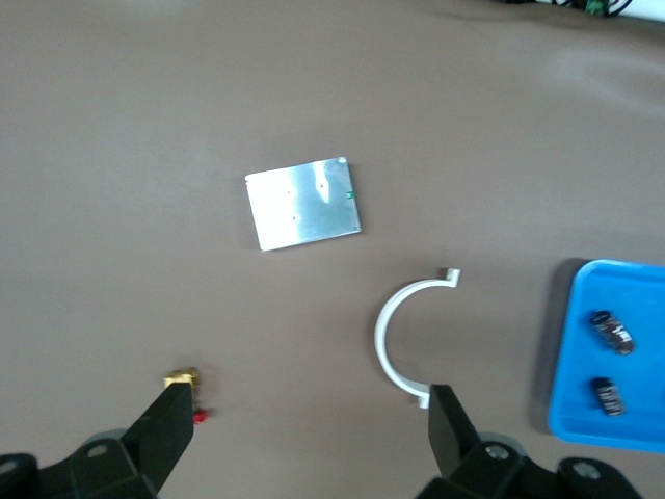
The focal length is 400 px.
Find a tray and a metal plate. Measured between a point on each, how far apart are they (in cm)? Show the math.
Tray: pixel (577, 349), depth ≈ 58.4 cm
Metal plate: pixel (303, 203), depth ≈ 51.8 cm
Offset in the image plane ≈ 44.4 cm
Depth offset = 58.4 − 51.8 = 6.6 cm
Distance = √(offset in the image plane² + depth offset²) = √(44.4² + 6.6²) = 44.9 cm
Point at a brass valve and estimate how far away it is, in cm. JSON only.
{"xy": [183, 374], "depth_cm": 54.9}
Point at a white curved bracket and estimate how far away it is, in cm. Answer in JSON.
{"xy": [381, 338], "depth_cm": 55.1}
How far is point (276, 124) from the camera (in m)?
0.545
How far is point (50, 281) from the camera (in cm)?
54.8
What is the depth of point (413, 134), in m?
0.553
